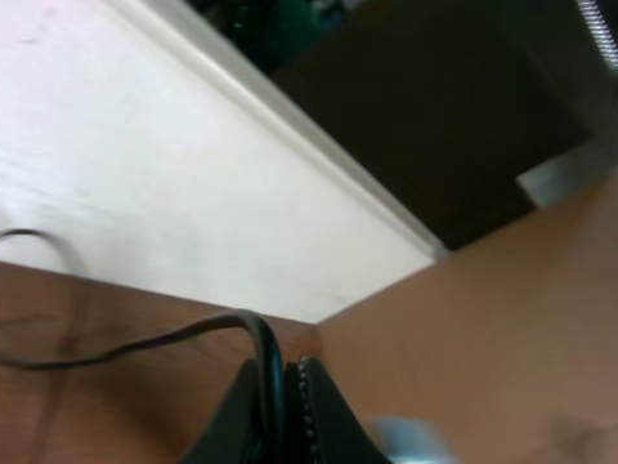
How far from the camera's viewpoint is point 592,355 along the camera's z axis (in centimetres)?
80.4

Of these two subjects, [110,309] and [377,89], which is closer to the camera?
[110,309]

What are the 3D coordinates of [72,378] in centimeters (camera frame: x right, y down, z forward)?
(-29.1, 18.0, 49.4)

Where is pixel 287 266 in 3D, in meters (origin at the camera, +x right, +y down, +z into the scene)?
(-0.040, 0.062, 0.768)

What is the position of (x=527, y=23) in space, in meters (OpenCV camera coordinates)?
(0.318, -0.304, 0.627)

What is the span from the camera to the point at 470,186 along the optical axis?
2.884ft

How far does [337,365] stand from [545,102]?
730 millimetres

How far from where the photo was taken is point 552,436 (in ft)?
2.638

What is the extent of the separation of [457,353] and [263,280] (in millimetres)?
460

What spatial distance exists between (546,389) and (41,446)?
2.768ft

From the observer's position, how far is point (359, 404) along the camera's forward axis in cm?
101.2

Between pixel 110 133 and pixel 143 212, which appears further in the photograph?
pixel 143 212

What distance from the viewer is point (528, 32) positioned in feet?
2.108

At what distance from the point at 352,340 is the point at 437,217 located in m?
0.376

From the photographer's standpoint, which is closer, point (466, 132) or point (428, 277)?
point (466, 132)

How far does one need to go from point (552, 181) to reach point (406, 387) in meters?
0.548

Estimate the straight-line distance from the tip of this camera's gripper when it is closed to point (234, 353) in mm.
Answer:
727

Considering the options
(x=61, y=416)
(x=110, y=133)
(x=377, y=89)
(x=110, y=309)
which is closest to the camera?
(x=110, y=133)

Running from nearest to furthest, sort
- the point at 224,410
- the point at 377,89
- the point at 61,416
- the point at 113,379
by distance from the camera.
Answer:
1. the point at 224,410
2. the point at 61,416
3. the point at 113,379
4. the point at 377,89

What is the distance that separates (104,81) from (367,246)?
1.861ft

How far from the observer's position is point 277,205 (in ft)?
1.934

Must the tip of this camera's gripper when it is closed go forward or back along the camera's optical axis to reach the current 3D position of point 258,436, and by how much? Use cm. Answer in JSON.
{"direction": "back", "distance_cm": 2.6}

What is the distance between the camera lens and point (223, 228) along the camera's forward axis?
593 mm

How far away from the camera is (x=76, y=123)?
0.366 metres

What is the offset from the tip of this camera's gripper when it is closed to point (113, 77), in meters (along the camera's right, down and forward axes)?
(-0.158, -0.164, 0.247)

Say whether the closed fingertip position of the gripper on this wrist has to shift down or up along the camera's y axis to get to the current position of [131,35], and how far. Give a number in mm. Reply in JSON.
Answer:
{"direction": "up", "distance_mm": 188}

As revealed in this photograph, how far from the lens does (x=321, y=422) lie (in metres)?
0.064
